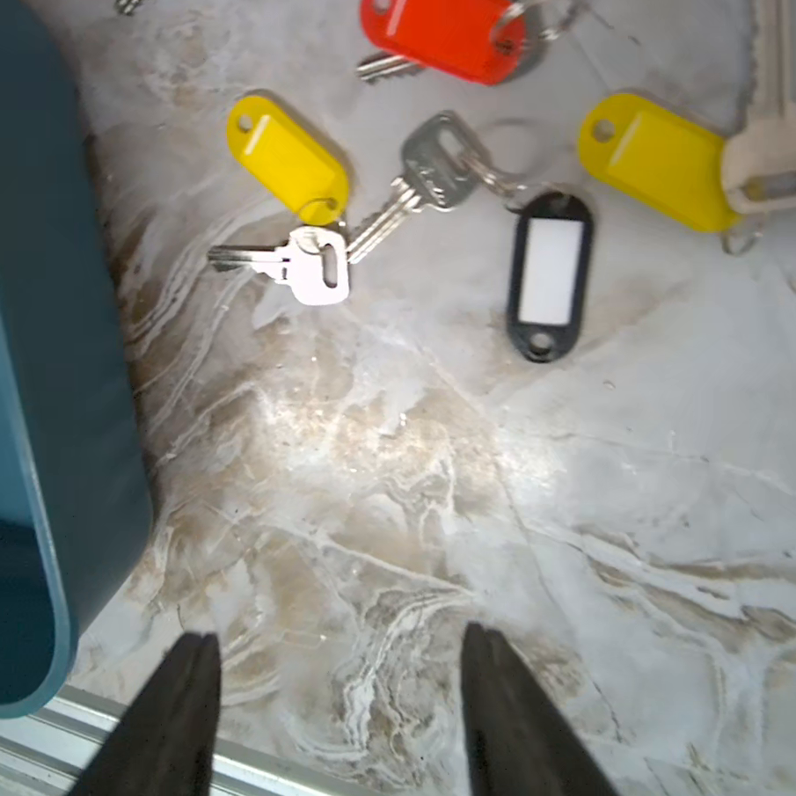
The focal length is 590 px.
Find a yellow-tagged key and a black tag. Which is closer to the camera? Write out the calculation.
Yellow-tagged key: pixel (270, 142), depth ≈ 19.3 cm
Black tag: pixel (558, 227), depth ≈ 17.3 cm
Depths: 17.3 < 19.3
Closer: black tag
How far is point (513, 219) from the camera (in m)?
0.179
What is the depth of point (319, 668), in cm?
24.2
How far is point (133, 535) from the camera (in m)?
0.222
